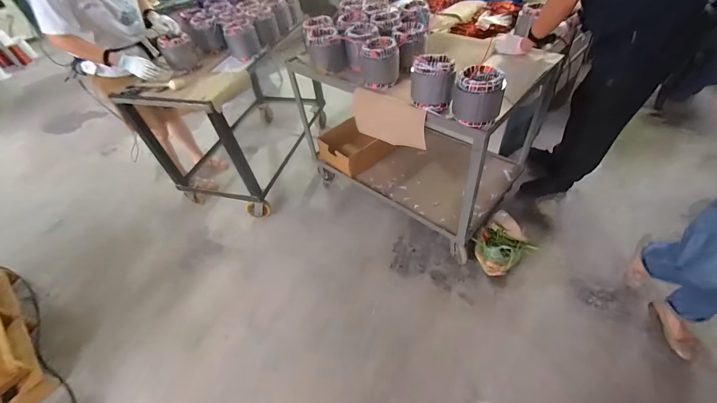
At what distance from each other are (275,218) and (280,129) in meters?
0.801

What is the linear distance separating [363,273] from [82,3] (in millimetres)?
1693

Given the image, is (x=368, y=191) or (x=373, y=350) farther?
(x=368, y=191)

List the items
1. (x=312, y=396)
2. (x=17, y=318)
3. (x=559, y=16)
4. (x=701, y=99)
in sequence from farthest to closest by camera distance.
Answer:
(x=701, y=99) > (x=17, y=318) > (x=312, y=396) > (x=559, y=16)

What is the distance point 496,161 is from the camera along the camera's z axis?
1600 millimetres

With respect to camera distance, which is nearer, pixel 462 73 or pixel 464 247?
pixel 462 73

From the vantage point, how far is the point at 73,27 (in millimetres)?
1318

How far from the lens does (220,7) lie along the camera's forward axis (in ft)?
5.780

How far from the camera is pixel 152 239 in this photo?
1.764 metres

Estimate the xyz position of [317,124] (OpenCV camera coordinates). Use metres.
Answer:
(-0.299, -0.567, 2.305)

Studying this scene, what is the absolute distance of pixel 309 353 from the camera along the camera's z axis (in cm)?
135.6

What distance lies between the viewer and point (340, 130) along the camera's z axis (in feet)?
6.099

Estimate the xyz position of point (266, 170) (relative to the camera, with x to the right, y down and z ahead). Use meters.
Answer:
(-0.586, -0.197, 2.001)

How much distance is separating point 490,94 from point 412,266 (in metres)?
0.931

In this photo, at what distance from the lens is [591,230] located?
1397mm

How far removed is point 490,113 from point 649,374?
118.5cm

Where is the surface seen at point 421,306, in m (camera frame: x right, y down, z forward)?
(0.288, 0.481, 1.434)

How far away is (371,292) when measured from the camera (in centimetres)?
152.6

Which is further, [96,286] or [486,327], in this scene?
[96,286]

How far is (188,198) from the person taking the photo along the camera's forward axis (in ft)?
6.340

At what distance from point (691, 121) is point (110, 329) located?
339.0cm

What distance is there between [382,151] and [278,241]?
2.805 feet

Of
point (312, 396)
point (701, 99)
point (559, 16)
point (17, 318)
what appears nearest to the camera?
point (559, 16)
